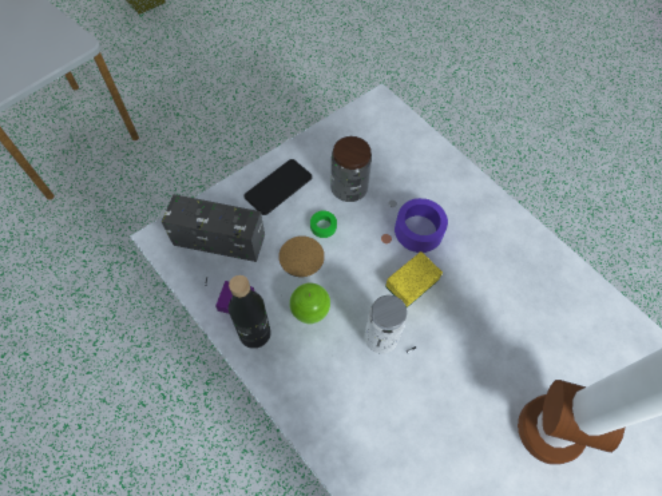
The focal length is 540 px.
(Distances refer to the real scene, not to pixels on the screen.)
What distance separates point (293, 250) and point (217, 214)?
172 millimetres

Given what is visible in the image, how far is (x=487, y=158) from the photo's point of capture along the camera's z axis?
2.173 m

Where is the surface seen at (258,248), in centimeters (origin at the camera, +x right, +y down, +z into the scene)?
(-14.6, 0.0, 110.4)

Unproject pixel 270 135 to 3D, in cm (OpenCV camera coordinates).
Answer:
(-24.3, -45.7, 220.2)

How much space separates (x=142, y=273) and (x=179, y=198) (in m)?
0.931

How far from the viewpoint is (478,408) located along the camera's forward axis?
97.8 centimetres

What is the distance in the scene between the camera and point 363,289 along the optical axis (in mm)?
1086

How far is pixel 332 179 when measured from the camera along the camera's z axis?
1.147 metres

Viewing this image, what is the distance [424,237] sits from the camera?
1.091 meters

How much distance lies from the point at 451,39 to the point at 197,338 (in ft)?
5.821

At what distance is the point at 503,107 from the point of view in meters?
2.306

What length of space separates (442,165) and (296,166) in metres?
0.337

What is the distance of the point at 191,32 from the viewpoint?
246.7cm

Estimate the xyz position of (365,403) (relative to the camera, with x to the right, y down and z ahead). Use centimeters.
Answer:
(6.4, 28.3, 98.1)

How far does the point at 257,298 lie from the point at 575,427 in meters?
0.538

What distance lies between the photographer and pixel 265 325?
96.6 cm

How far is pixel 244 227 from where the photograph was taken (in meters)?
1.038
